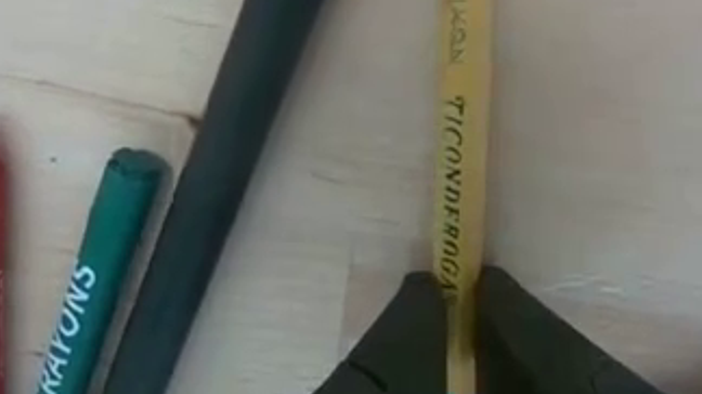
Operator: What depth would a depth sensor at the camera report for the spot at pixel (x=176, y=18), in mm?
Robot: The spot at pixel (x=176, y=18) sits about 104 mm away.
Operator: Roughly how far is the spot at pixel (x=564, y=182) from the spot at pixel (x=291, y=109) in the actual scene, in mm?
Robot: It's about 42 mm.
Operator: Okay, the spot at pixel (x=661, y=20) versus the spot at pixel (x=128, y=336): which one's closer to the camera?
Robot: It looks like the spot at pixel (x=661, y=20) is nearer.
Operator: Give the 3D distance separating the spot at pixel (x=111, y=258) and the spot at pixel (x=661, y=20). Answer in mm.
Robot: Somewhere around 89 mm.
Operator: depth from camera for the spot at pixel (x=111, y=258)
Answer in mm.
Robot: It's roughly 112 mm from the lens.
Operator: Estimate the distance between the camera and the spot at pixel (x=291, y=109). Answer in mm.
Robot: Roughly 106 mm from the viewpoint.
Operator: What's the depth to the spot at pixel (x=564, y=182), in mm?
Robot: I'd say 103 mm.
